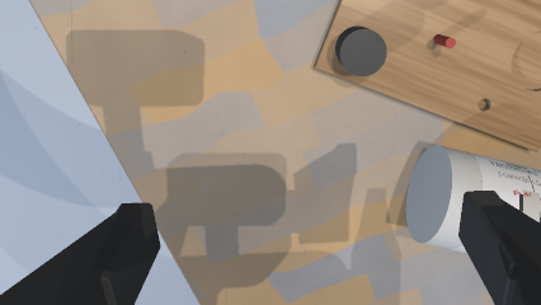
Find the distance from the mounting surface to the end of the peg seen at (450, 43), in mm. 16
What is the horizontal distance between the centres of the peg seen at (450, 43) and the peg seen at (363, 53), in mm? 40
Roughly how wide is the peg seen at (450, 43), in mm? 5
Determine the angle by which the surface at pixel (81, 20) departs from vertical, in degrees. 90
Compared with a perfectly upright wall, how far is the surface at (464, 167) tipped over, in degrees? 28
